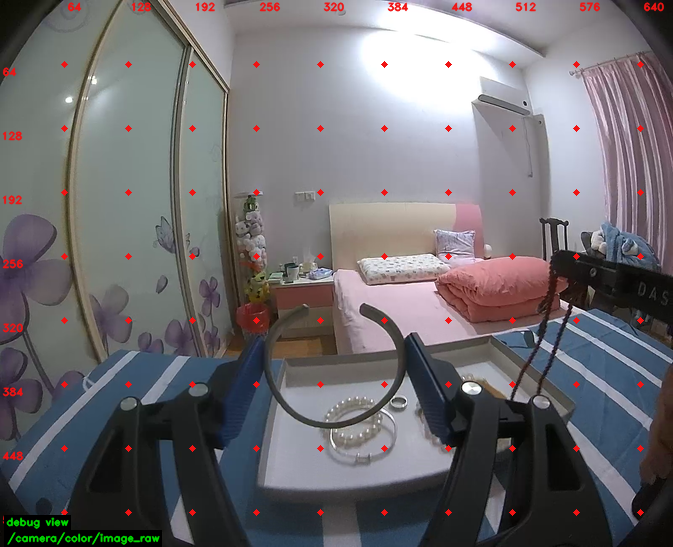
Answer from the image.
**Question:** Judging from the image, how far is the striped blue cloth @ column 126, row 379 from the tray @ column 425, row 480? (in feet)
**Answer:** roughly 1.5 feet

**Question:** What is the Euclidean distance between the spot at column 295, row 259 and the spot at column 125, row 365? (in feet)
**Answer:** Approximately 6.3 feet.

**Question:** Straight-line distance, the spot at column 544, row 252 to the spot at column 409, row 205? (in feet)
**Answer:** They're about 5.0 feet apart.

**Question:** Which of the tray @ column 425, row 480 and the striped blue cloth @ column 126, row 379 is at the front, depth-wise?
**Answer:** The nearer one is the tray.

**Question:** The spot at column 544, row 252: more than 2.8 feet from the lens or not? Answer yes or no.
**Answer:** yes

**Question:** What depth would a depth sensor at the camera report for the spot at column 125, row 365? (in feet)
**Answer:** 1.1 feet, roughly.

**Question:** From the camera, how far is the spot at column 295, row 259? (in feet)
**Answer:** Looks like 7.4 feet.

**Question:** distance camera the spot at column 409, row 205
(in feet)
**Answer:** About 7.1 feet from the camera.

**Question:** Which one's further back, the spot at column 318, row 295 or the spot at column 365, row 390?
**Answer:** The spot at column 318, row 295 lies farther out.

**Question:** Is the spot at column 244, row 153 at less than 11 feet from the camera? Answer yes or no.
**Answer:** yes

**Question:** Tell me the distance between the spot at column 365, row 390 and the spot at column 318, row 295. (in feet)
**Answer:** My estimate is 5.4 feet.

